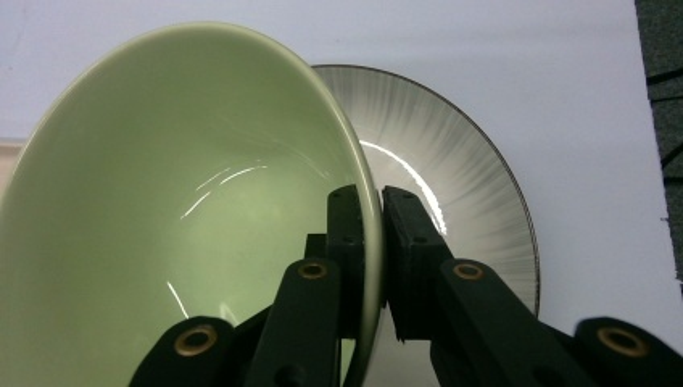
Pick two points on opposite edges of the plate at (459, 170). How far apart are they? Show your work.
Physical size ≈ 11.7 cm
Edges: (322, 65), (537, 252)
Size in the image = sqrt((537 - 322)^2 + (252 - 65)^2) = 285 px
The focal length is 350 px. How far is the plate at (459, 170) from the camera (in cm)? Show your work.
Depth = focal length * physical size / size in the image = 350 * 11.7 / 285 = 14.4 cm
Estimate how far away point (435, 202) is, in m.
0.155
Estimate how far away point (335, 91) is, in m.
0.161
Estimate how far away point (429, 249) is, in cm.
7.2
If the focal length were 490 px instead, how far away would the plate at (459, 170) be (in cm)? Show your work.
Depth = focal length * physical size / size in the image = 490 * 11.7 / 285 = 20.1 cm
